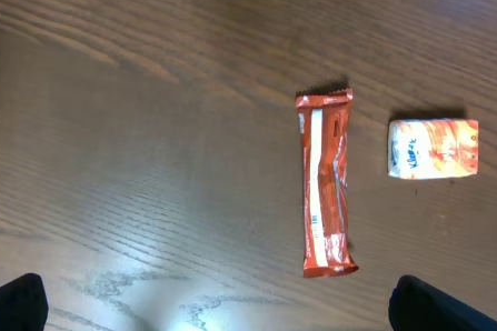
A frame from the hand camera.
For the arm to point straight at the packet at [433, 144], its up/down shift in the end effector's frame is 5.4 centimetres down.
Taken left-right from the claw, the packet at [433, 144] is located 19.7 centimetres to the right.
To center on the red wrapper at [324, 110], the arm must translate right.
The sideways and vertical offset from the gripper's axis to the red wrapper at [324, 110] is 10.1 centimetres to the right and 3.0 centimetres down.
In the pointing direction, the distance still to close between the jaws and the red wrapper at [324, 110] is 26.0 centimetres.
